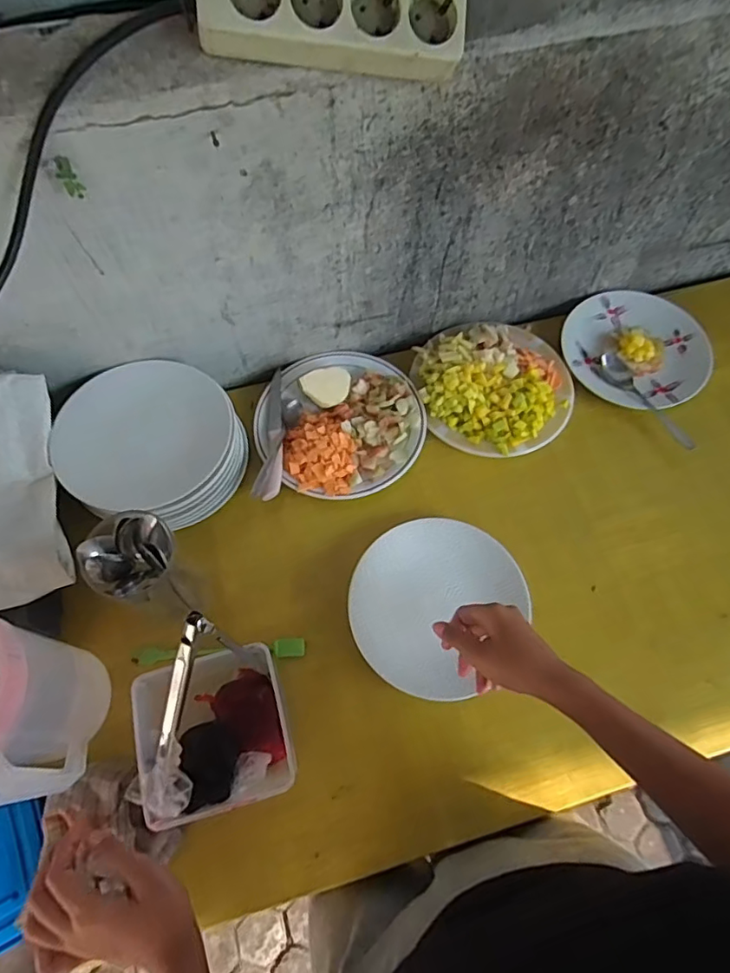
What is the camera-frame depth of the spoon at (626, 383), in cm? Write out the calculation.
Edge pixels: (603, 353), (687, 449)
Physical size across the view ≈ 17.8 cm
Size in the image = √((687 - 603)² + (449 - 353)²) = 128 px
Focal length ≈ 550 px
Depth = focal length · physical size / size in the image = 550 · 17.8 / 128 = 76.5 cm
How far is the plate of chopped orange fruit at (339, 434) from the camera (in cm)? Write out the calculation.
Edge pixels: (253, 425), (427, 425)
Physical size across the view ≈ 23.2 cm
Size in the image = 427 - 253 = 174 px
Depth = focal length · physical size / size in the image = 550 · 23.2 / 174 = 73.3 cm
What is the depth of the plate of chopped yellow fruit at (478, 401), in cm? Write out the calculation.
Edge pixels: (410, 379), (572, 379)
Physical size across the view ≈ 22.4 cm
Size in the image = 572 - 410 = 162 px
Depth = focal length · physical size / size in the image = 550 · 22.4 / 162 = 76.0 cm
